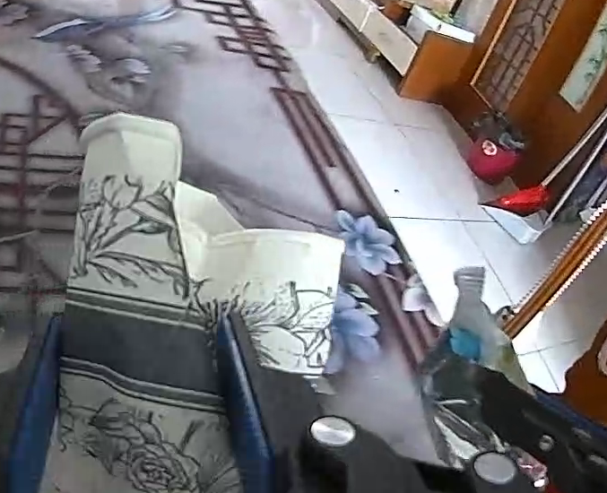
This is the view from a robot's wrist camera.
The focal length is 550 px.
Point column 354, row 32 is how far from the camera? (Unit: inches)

119 in.

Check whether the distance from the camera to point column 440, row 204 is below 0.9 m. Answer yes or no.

No.

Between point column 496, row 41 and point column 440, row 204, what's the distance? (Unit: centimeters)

103 cm.

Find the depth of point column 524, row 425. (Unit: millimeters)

188 mm.

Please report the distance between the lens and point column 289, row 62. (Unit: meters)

0.62 m.

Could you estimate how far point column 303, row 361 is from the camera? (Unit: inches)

5 in.

